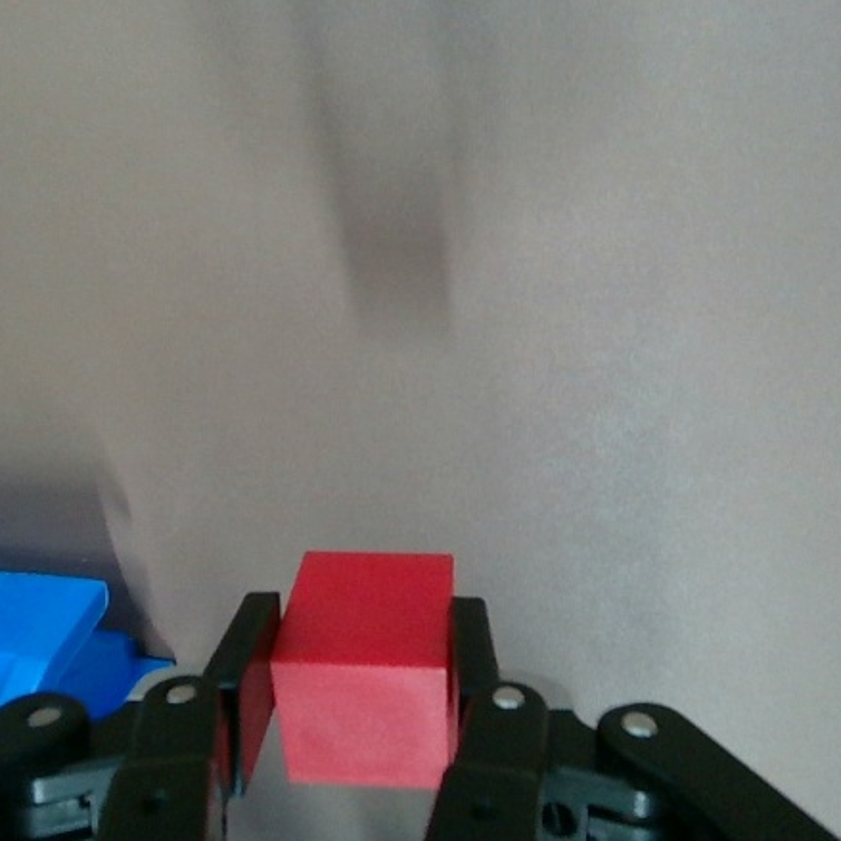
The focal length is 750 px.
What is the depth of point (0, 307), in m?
0.28
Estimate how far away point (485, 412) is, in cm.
26.3
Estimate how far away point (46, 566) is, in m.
0.33
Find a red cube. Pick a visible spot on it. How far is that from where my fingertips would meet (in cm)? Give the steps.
Where the fingertips would meet: pixel (363, 670), depth ≈ 16.4 cm
Red cube: pixel (364, 667), depth ≈ 13.3 cm
Ahead = object depth - fingertip depth = 13.3 - 16.4 = -3.1 cm
Right of the fingertips ≈ 0.2 cm
Down from the fingertips ≈ -1.2 cm
Distance = √(ahead² + right² + down²) = √((-3.1)² + 0.2² + (-1.2)²) = 3.3 cm
